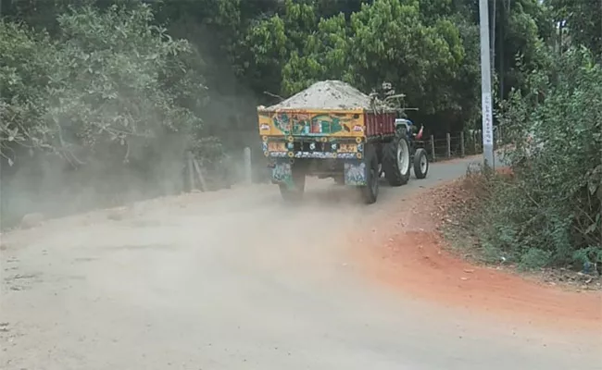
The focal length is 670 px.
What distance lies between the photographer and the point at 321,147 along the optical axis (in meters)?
12.8

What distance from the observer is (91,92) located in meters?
13.8

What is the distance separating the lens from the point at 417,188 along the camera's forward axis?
15969mm

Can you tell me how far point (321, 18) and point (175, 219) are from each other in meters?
11.8

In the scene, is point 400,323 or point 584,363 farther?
point 400,323

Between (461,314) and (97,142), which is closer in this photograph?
(461,314)

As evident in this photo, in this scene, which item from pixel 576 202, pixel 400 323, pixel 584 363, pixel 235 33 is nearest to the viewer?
pixel 584 363

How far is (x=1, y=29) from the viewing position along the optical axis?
13.6 m

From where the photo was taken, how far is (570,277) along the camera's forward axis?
8.02 metres

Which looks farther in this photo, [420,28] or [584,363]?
[420,28]

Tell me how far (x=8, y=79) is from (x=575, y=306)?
10.7m

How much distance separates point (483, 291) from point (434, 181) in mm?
10411

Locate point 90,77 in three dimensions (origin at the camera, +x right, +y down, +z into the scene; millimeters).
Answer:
(-4519, -2314, 14273)

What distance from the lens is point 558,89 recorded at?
32.9 ft

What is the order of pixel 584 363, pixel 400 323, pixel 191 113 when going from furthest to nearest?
pixel 191 113 → pixel 400 323 → pixel 584 363

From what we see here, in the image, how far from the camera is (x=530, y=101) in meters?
11.2

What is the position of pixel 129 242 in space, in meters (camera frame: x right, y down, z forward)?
(-2.55, 0.86, 9.87)

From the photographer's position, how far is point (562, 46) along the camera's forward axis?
14570mm

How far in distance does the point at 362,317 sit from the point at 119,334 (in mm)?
2219

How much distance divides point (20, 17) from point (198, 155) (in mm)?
5467

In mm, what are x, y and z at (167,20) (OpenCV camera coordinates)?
(-4044, -4968, 20109)

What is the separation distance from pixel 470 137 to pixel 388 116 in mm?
15589

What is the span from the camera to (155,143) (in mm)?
16062
